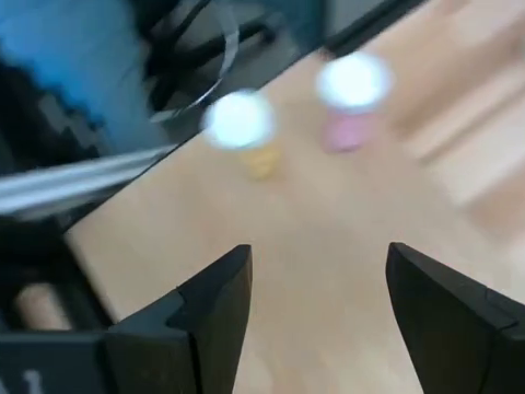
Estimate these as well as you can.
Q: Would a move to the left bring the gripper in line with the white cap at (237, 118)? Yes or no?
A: Yes
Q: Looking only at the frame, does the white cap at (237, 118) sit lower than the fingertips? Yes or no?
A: No
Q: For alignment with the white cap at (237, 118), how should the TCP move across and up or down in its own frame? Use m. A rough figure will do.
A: Left by 0.03 m / up by 0.03 m
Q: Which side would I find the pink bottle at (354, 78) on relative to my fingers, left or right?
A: Right
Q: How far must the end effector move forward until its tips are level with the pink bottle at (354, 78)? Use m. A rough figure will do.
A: 0.07 m
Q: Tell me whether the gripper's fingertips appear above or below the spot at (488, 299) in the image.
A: Above
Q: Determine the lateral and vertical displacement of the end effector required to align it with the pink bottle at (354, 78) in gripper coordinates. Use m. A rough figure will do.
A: Right by 0.02 m / up by 0.05 m
